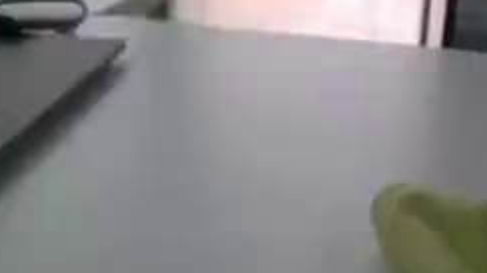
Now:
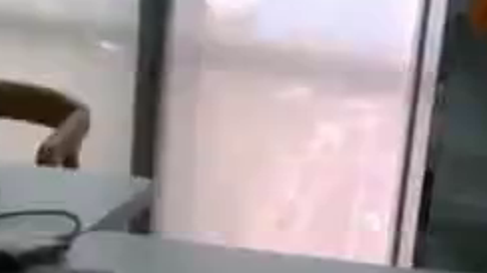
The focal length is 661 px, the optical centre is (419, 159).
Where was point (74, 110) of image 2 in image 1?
out of view
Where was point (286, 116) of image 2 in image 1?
out of view
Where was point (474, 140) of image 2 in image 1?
out of view
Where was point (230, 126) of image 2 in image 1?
out of view
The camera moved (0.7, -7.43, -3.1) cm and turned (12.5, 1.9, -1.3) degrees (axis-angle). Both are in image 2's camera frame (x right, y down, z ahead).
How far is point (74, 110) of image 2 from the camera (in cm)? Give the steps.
Same point in image 1: out of view, so can't triangulate
Depth ≈ 149.7 cm
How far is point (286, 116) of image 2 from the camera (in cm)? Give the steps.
Same point in image 1: out of view, so can't triangulate
Depth ≈ 175.5 cm
